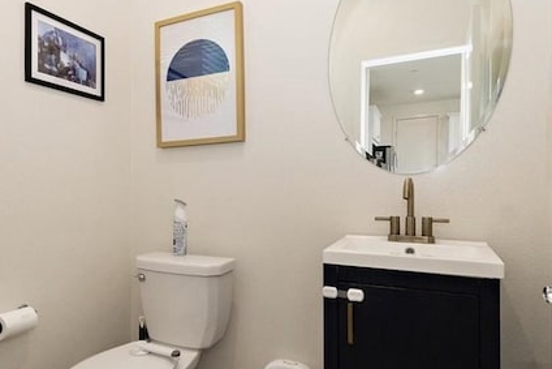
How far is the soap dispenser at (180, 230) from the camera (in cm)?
175.0
